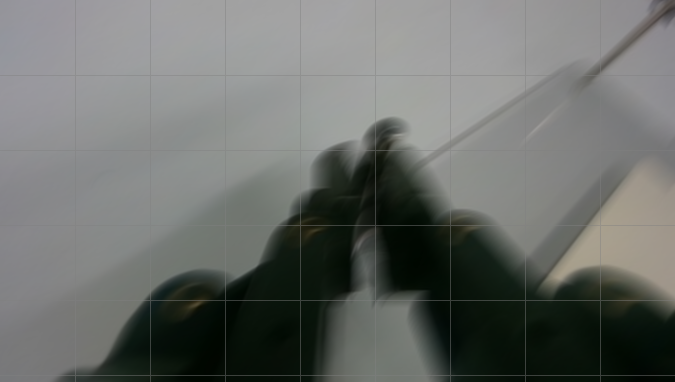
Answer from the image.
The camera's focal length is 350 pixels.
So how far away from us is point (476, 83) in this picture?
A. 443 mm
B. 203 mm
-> B. 203 mm
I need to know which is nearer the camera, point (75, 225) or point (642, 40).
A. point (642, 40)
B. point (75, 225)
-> B. point (75, 225)
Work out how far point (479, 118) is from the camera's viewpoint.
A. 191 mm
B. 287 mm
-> A. 191 mm
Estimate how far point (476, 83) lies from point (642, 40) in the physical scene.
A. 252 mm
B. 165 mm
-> A. 252 mm
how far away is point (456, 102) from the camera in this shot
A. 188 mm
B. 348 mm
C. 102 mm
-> A. 188 mm
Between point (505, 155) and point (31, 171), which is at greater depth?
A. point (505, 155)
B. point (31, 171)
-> A. point (505, 155)
